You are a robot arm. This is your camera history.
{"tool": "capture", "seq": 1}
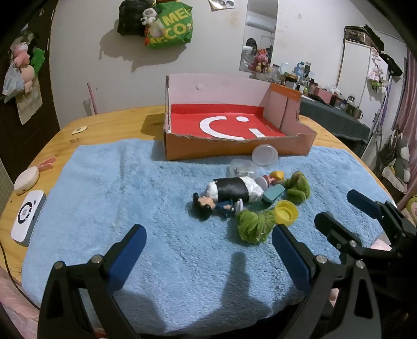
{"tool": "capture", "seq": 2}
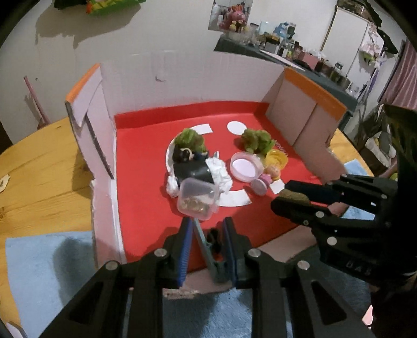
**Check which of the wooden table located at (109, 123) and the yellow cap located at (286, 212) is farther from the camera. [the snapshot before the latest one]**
wooden table

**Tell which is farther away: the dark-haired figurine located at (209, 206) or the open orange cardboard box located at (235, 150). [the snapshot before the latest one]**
open orange cardboard box

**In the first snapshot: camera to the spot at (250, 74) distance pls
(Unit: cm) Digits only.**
111.7

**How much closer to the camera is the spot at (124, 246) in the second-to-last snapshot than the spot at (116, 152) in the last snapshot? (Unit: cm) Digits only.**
10.4

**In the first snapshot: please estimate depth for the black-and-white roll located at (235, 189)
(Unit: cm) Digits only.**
17.8

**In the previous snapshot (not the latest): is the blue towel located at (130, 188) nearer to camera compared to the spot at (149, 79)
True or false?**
True.

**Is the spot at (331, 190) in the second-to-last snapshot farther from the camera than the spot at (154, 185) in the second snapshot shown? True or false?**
True.

